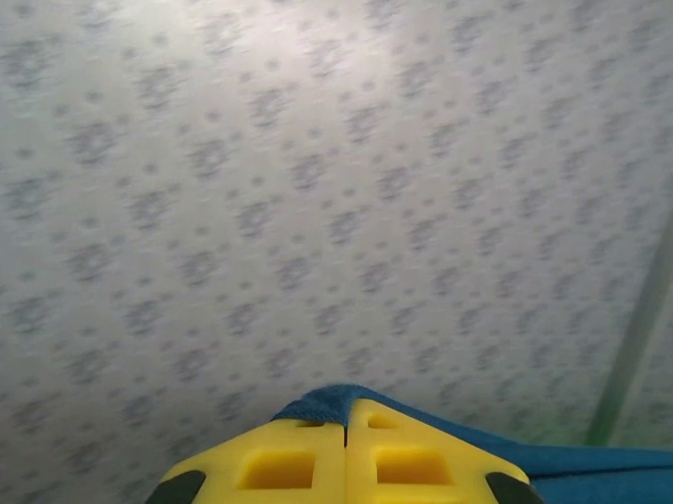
Input: What distance separates point column 607, row 310 from the camera?
Output: About 795 mm
Input: Compare the depth of point column 307, row 116 and point column 552, row 379. Which is farther?
Output: Point column 552, row 379
Input: At what distance from the camera does point column 46, row 93 appear?
Output: About 433 mm
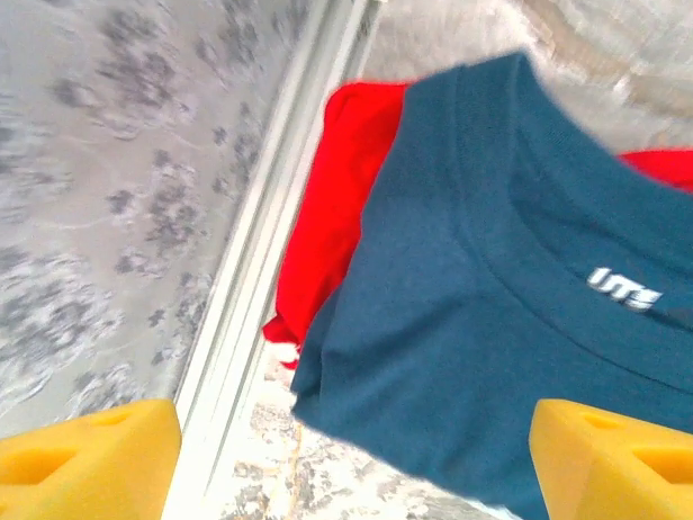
Input: What distance separates point column 668, row 194 from the camera?
Output: About 161 mm
Input: Compare the depth of point column 95, row 483 and point column 485, row 335. Which is farther?
Output: Point column 485, row 335
Input: At what distance from the camera does point column 48, row 115 appear?
Output: About 151 mm
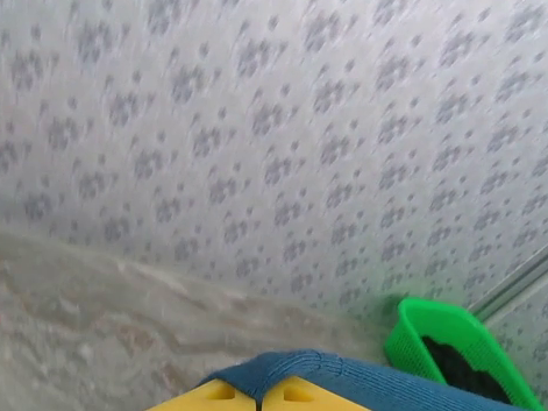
Input: What distance separates point column 371, row 312 from the camera?
Output: About 945 mm
Input: Compare the depth of point column 28, row 91 and point column 89, row 277. Which is farther?
Output: Point column 89, row 277
Input: At what distance from the camera does point column 251, row 221 appear?
Output: About 727 mm
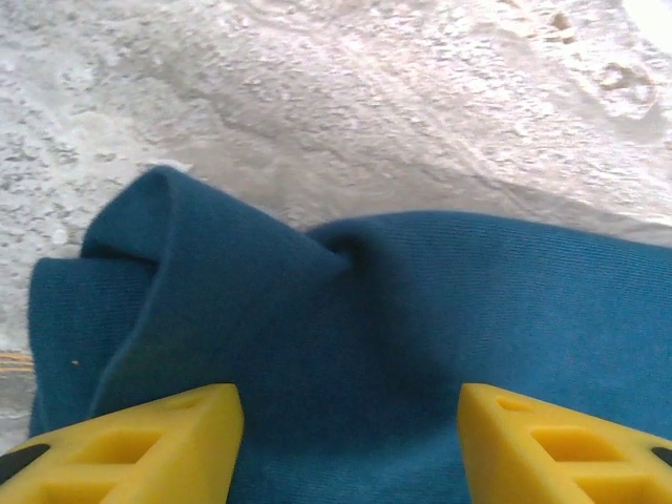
Input: What distance separates point column 467, row 334 from the camera?
Output: About 96 mm
Input: Compare the depth of point column 403, row 41 and point column 243, row 233. Which is farther?
Output: Point column 403, row 41
Input: At what distance from the camera does point column 529, row 264 appear?
Output: About 99 mm
